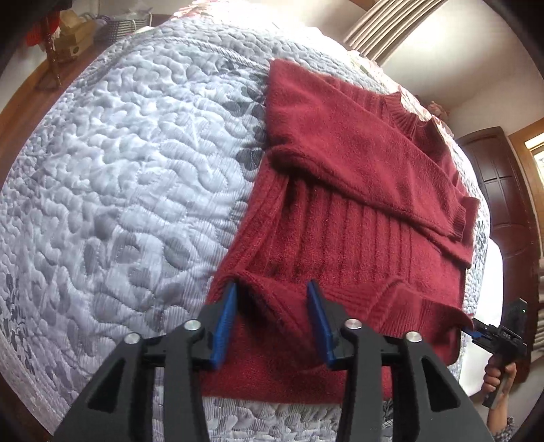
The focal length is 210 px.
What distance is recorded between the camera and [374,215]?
0.213m

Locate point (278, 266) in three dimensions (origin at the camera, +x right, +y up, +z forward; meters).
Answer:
(0.005, -0.025, 0.150)

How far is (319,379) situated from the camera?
10.2cm

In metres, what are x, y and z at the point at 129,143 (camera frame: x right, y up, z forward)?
(-0.119, 0.073, 0.132)

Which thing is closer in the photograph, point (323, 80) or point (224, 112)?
point (224, 112)

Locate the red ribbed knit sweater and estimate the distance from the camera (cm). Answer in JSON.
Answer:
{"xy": [343, 238], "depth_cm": 18.5}

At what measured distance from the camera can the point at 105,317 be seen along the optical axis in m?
0.091

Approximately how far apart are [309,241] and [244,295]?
0.073 meters

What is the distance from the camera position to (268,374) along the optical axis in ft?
0.348

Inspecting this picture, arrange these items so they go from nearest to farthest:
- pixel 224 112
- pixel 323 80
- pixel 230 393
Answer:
1. pixel 230 393
2. pixel 224 112
3. pixel 323 80

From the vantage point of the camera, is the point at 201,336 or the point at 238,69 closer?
the point at 201,336

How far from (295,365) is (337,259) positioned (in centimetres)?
9.8

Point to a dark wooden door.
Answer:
(503, 190)

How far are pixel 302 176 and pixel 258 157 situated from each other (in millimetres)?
43

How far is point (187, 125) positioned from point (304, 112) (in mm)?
116

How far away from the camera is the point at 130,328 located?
3.80 inches

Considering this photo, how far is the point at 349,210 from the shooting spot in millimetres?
197

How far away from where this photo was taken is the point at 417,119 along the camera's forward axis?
24.8 cm

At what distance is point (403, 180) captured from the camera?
8.96 inches
